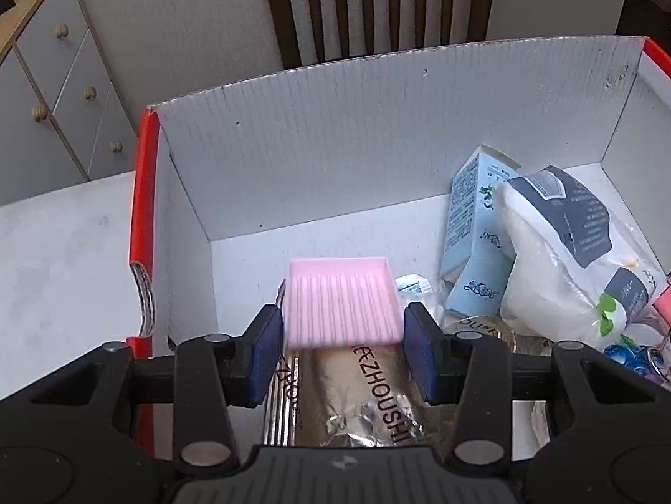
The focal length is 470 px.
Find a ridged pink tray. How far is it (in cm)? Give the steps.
Pixel: (339, 302)
Edge pixels: (284, 304), (398, 298)
Size in pixels = sqrt((398 - 284)^2 + (304 - 298)^2) = 114 px
Actual size ≈ 4.0 cm
Distance from the camera = focal length * actual size / size in pixels = 470 * 4.0 / 114 = 16.5 cm
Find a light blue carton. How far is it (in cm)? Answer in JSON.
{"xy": [478, 257], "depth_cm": 21.5}
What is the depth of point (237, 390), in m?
0.098
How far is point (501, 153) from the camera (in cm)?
26.9
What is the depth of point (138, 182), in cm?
16.8
